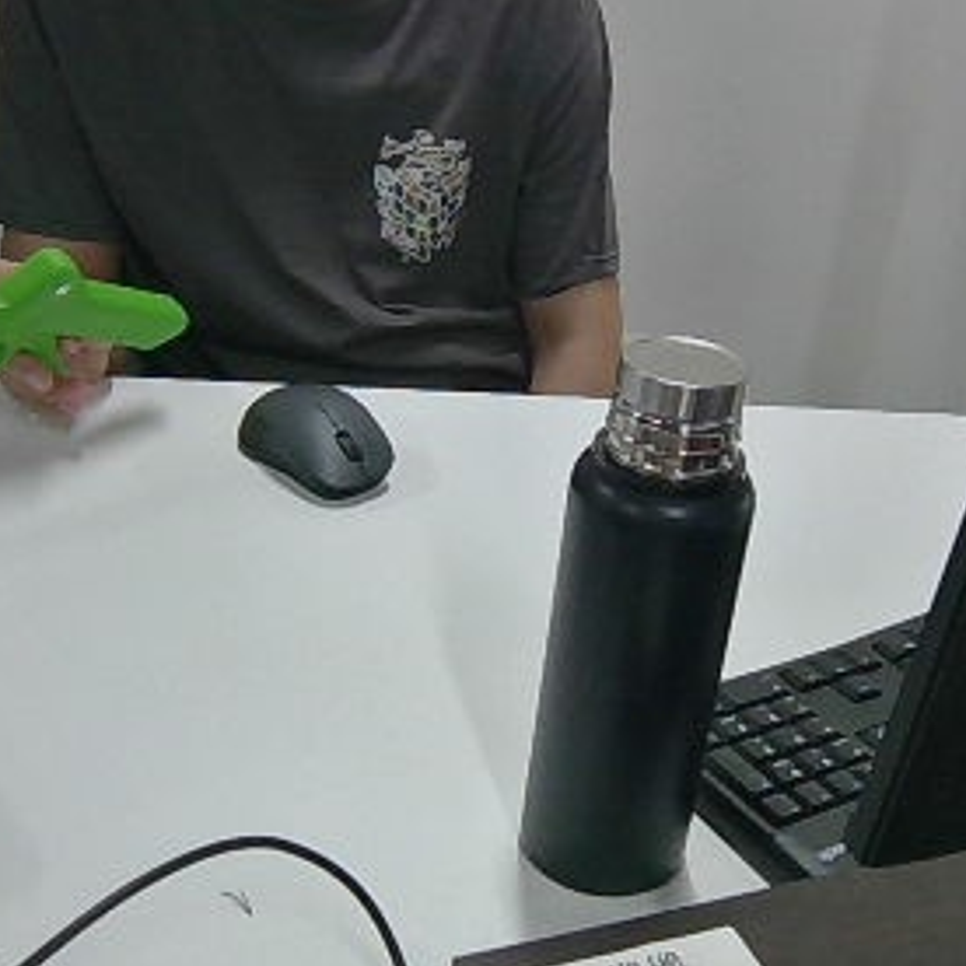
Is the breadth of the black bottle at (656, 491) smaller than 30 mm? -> no
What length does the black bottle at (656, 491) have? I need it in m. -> 0.227 m
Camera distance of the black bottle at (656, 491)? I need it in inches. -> 22.9 in
